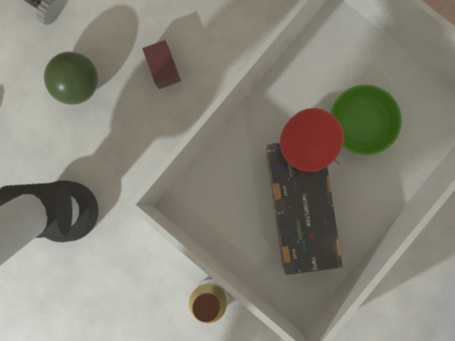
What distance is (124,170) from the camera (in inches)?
29.45

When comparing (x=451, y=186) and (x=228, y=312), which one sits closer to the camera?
(x=451, y=186)

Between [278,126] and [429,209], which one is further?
[278,126]

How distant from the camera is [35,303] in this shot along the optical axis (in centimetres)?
73.9

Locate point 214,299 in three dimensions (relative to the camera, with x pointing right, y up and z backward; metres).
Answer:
(-0.014, -0.142, -0.631)

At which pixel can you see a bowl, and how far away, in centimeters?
(367, 118), 73.5 centimeters

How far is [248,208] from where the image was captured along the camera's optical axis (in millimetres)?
736

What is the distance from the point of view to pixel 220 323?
2.391 ft

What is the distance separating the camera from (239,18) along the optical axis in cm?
75.8

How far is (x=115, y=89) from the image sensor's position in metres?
0.76

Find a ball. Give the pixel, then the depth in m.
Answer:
(70, 77), 0.694 m

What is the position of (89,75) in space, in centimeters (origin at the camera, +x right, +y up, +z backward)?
(-17.0, 11.7, -70.6)

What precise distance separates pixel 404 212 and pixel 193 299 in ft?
0.91

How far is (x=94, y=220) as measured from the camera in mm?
727

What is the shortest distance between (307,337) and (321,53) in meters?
0.36

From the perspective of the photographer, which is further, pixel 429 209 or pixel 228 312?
pixel 228 312

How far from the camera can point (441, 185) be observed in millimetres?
643

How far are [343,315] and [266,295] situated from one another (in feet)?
0.46

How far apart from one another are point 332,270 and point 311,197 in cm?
11.3
